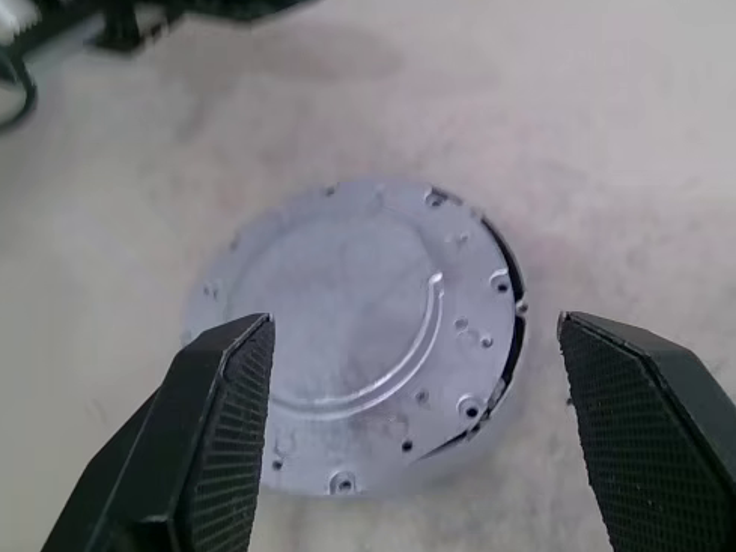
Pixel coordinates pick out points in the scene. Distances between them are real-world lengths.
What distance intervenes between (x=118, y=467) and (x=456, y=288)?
0.120 metres

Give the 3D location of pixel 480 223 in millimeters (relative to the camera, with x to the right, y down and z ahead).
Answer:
(33, -16, 178)

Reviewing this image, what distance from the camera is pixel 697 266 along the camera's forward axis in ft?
0.595

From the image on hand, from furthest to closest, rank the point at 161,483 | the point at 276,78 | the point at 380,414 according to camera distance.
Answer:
the point at 276,78 → the point at 380,414 → the point at 161,483

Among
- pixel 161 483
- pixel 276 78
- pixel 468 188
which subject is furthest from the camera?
pixel 276 78

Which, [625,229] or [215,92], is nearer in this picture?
[625,229]

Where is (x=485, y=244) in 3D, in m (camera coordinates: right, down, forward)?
(0.034, -0.009, 0.175)

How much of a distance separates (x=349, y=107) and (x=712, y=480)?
216 millimetres

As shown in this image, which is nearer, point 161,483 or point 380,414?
point 161,483

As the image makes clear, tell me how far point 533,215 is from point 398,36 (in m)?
0.113

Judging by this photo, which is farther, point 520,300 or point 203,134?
point 203,134

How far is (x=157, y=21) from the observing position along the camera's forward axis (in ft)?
0.696

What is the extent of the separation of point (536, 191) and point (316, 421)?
110mm

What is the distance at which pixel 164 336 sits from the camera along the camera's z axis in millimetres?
221

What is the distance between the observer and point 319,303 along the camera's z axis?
0.590ft

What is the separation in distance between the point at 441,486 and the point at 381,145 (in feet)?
0.431

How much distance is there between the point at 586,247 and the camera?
0.636 feet

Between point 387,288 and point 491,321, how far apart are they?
31 millimetres

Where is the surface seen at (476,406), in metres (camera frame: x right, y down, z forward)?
(0.028, 0.034, 0.154)

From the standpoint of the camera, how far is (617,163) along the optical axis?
0.205 metres

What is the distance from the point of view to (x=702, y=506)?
0.063 meters

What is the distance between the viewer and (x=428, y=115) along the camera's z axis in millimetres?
239

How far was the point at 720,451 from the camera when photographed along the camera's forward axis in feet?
0.205
